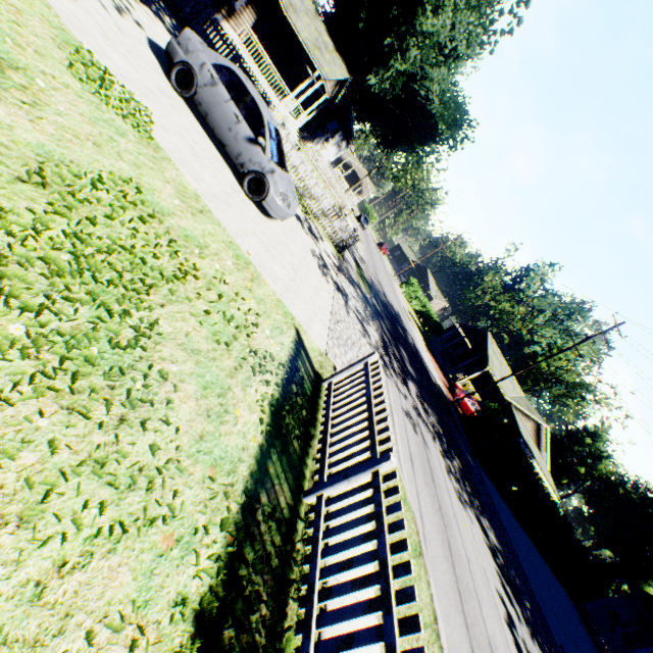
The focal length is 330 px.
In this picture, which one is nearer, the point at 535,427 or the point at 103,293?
the point at 103,293

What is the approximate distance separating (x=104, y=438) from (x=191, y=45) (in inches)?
376

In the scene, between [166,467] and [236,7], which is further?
[236,7]

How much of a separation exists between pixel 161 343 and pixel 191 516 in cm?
173

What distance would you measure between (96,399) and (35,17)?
5.90 meters

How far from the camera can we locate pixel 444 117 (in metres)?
26.6

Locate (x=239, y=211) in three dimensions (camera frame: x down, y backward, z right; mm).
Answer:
(-2712, -7715, -2061)

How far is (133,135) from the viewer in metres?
5.32

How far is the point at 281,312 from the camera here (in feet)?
22.0

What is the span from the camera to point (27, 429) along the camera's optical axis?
2.13m

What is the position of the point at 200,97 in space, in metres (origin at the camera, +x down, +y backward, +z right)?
(-5.76, -8.21, -3.17)

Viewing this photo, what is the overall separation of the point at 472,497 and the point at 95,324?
51.2 ft

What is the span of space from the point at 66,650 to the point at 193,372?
7.48 ft

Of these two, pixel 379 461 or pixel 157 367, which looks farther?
pixel 379 461

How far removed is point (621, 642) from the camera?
81.6 ft

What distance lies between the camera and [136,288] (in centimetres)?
350

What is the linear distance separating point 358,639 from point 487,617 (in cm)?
756

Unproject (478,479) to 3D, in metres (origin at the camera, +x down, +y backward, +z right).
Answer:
(8.26, -17.67, 8.20)

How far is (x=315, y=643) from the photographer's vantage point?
2795 millimetres

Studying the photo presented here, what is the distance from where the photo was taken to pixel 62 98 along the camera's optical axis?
167 inches

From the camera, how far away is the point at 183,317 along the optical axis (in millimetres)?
4023

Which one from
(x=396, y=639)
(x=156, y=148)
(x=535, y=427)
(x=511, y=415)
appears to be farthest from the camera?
(x=535, y=427)

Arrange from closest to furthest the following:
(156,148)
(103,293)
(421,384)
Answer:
(103,293) < (156,148) < (421,384)
